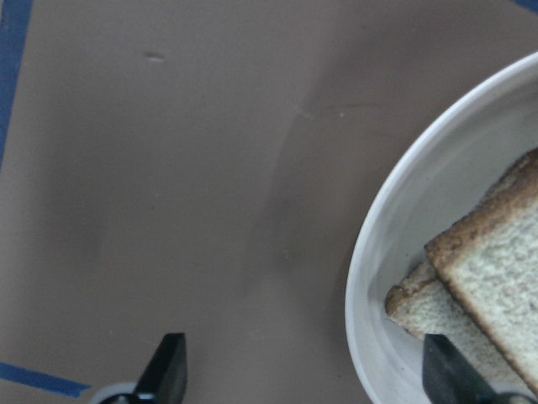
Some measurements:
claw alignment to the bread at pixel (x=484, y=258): Right by 6.6 centimetres, up by 3.9 centimetres
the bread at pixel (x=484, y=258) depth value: 14.3 centimetres
